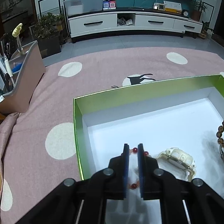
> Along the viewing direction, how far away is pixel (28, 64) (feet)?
0.8 feet
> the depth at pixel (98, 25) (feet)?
4.4 feet
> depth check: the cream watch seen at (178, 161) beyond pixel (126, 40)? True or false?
false
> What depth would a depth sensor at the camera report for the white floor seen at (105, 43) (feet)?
4.6 feet
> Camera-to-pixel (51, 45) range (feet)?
4.2 feet
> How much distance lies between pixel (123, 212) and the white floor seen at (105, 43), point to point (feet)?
5.2 feet
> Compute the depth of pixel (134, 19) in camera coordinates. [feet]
4.3 feet
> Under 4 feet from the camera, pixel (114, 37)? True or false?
false
